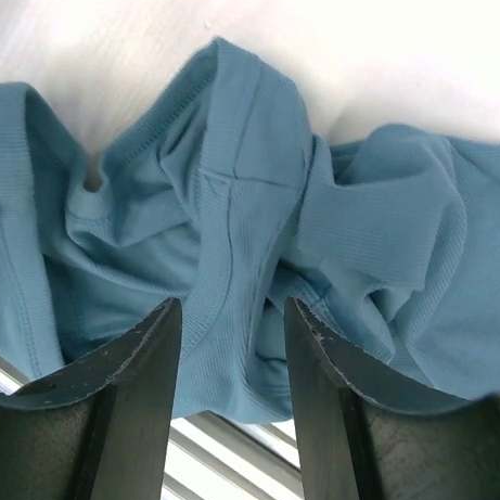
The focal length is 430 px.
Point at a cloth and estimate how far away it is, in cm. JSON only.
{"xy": [439, 250], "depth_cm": 18.5}
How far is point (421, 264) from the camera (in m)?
0.182
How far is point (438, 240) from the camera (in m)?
0.185
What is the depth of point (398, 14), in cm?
20.6
